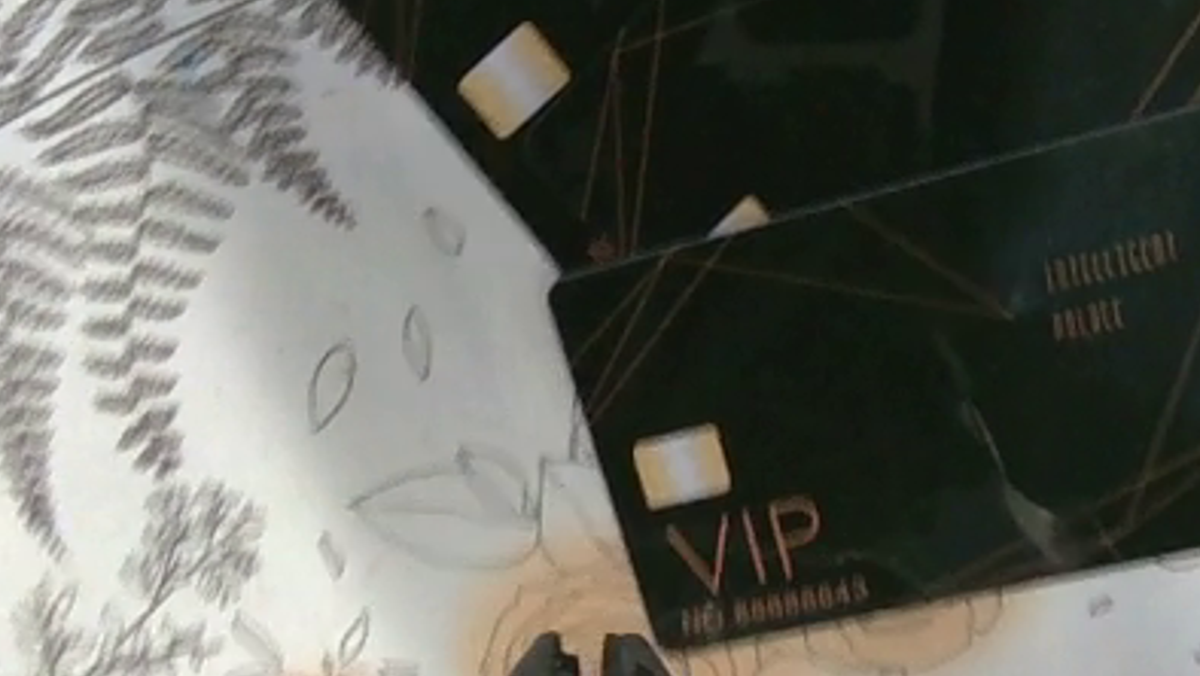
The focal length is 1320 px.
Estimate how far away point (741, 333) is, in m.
0.162
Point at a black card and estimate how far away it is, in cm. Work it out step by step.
Location: (948, 388)
Edge pixels: (910, 186), (1009, 582)
Size in pixels = √((1009 − 910)² + (582 − 186)²) = 408 px
True size ≈ 5.2 cm
Depth = focal length × true size ÷ size in pixels = 1320 × 5.2 ÷ 408 = 16.8 cm
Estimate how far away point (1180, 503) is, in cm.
16.1
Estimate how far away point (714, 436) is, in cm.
16.7
